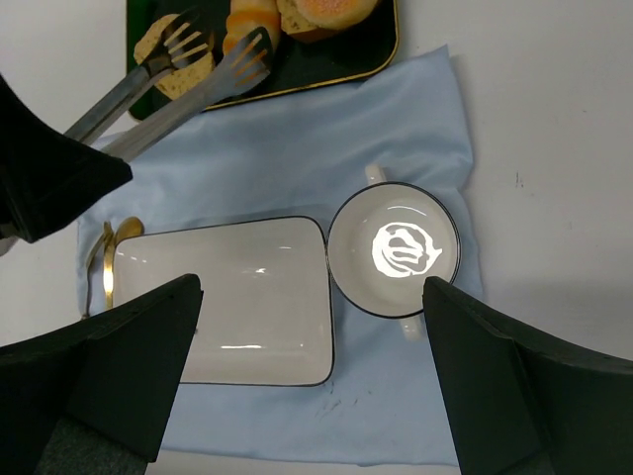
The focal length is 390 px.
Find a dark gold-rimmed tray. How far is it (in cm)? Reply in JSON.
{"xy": [357, 53], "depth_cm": 37.5}
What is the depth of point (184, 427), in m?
0.407
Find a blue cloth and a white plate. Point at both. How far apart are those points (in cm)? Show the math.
Blue cloth: pixel (293, 153), depth ≈ 38.4 cm
White plate: pixel (264, 324), depth ≈ 37.1 cm
Offset across the image ≈ 16.7 cm
Depth offset = 38.4 − 37.1 = 1.3 cm
Straight-line distance = √(offset across the image² + depth offset²) = √(16.7² + 1.3²) = 16.8 cm
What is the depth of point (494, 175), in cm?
33.2
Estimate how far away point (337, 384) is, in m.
0.360
